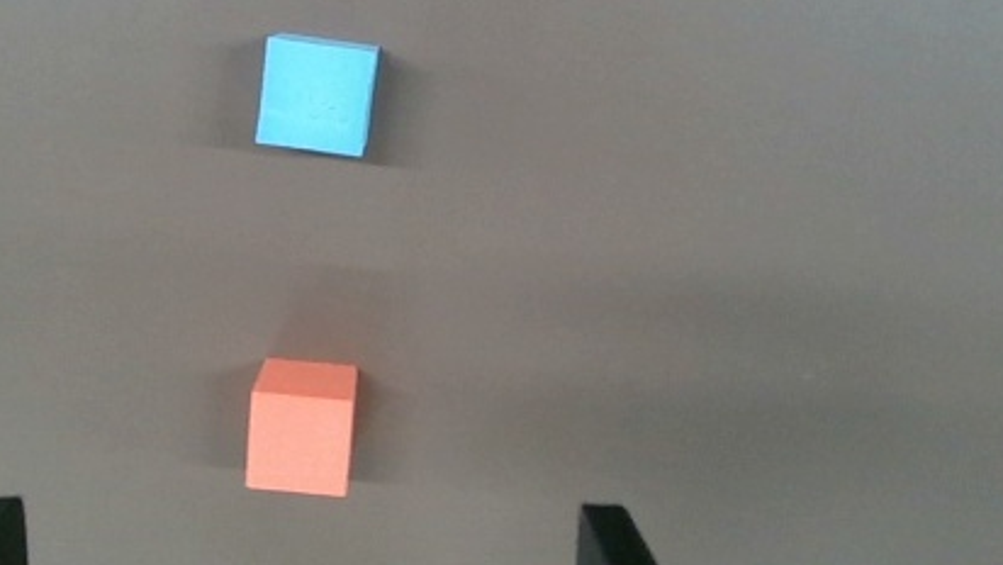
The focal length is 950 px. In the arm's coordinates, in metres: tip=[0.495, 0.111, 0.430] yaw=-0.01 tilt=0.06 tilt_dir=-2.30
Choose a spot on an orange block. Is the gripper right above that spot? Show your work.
Orange block: pixel (305, 398)
Spot straight below the gripper: (376, 165)
Offset right in the picture ~ -0.042 m
Offset up in the picture ~ -0.131 m
Picture right, in the arm's axes = (cos(yaw), sin(yaw)) = (cos(-0.01), sin(-0.01)) = (1.000, -0.010)
Picture up, in the arm's axes = (-sin(yaw), cos(yaw)) = (0.010, 1.000)
Move = offset right * picture right + offset up * picture up = -0.042 * (1.000, -0.010) + (-0.131) * (0.010, 1.000) = (-0.043, -0.131) m
Goal = tip + move = (0.495, 0.111) + (-0.043, -0.131) = (0.452, -0.020) m
Length of the move = sqrt((-0.043)**2 + (-0.131)**2) = 0.138 m
Lined up (within 0.02 m)? 0.138 >= 0.02, so no
